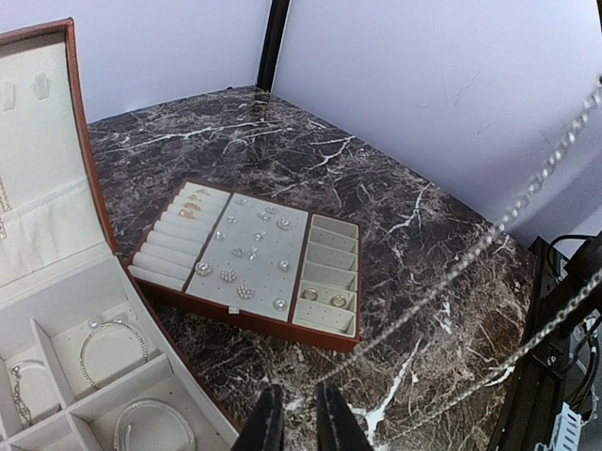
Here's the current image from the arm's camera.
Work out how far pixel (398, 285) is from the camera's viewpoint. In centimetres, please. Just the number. 33.9
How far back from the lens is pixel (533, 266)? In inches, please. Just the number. 16.6
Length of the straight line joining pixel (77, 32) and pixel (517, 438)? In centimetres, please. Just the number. 78.9
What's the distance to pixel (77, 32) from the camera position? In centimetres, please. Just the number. 37.8
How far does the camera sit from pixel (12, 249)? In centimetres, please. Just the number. 17.0
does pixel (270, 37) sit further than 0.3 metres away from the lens Yes
